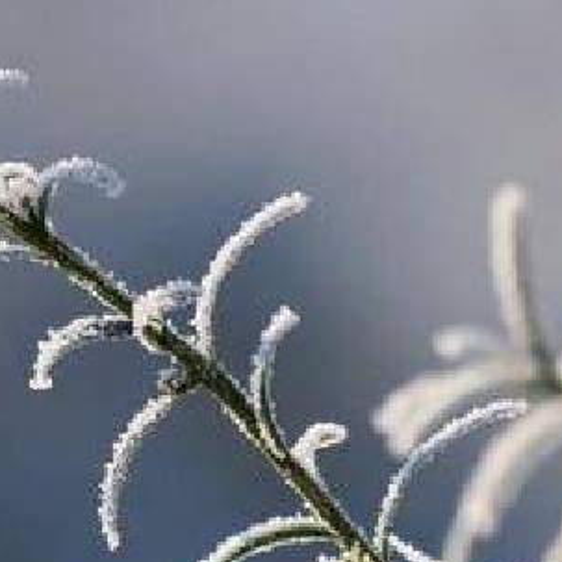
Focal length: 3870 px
Q: Can you estimate how long the frost-covered leaf at column 234, row 256 is? Roughly is fine.
A: around 2 centimeters
Q: What's the distance from my viewpoint to the frost-covered leaf at column 234, row 256? Roughly is fine.
A: around 42 centimeters
